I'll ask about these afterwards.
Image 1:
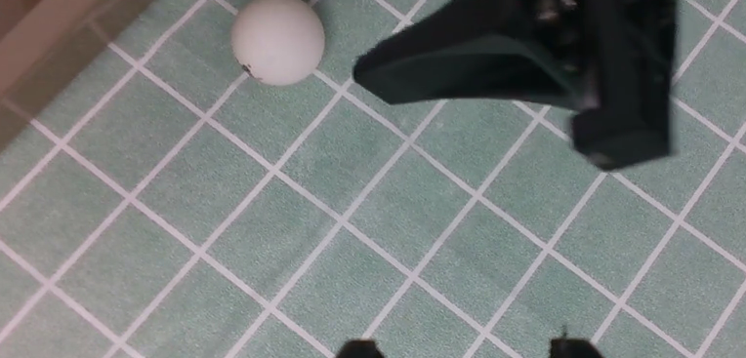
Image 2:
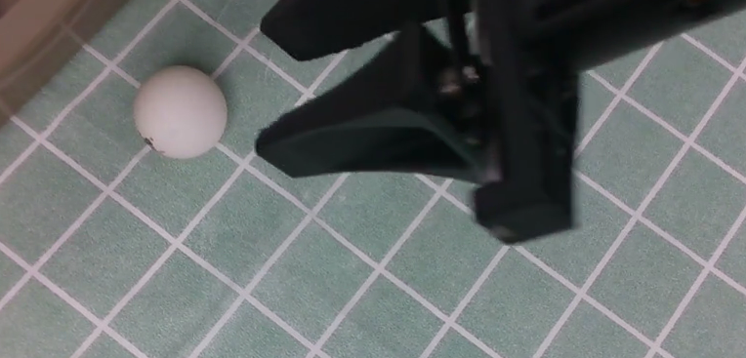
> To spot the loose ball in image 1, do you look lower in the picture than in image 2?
no
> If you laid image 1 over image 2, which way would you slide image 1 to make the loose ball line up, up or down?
down
